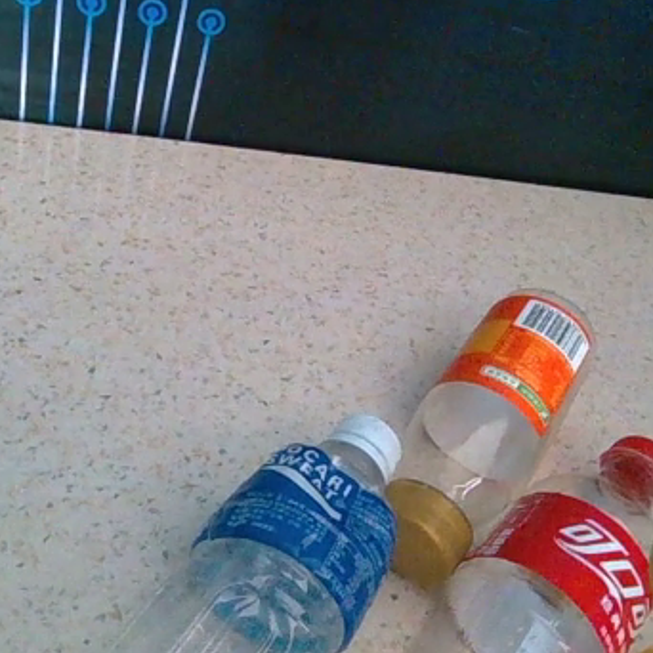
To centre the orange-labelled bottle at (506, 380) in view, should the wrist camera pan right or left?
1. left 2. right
2
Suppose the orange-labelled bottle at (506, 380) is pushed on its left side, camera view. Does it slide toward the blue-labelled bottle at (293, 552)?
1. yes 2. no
2
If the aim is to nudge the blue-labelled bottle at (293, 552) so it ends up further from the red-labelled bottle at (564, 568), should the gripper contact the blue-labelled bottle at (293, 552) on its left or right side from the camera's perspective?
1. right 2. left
1
